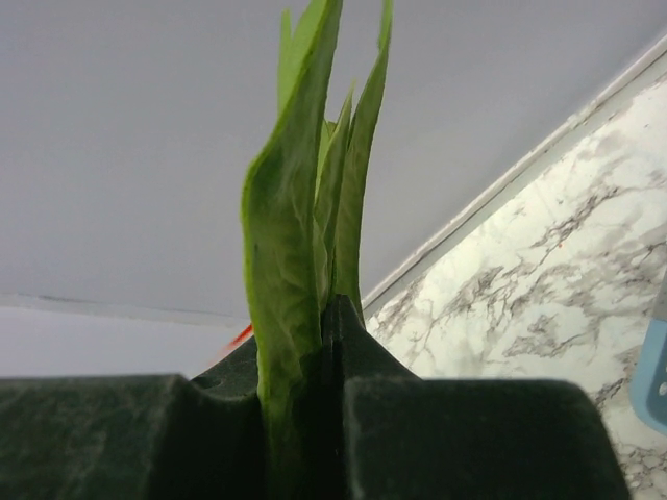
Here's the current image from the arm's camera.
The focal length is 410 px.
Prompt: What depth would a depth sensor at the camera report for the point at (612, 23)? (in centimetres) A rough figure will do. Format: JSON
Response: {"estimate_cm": 38}

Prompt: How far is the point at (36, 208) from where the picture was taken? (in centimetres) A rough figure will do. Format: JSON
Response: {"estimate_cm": 50}

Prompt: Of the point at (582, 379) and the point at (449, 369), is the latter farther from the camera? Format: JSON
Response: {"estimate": true}

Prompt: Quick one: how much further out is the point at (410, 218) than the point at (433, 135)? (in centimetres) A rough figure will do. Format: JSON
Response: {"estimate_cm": 11}

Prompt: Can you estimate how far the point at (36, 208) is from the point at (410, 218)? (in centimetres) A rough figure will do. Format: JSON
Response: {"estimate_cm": 48}

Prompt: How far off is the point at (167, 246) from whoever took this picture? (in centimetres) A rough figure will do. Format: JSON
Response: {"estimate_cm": 59}

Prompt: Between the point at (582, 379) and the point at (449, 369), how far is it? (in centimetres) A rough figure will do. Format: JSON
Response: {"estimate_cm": 17}

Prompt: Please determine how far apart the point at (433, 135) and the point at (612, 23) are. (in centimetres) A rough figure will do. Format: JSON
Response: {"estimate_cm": 19}

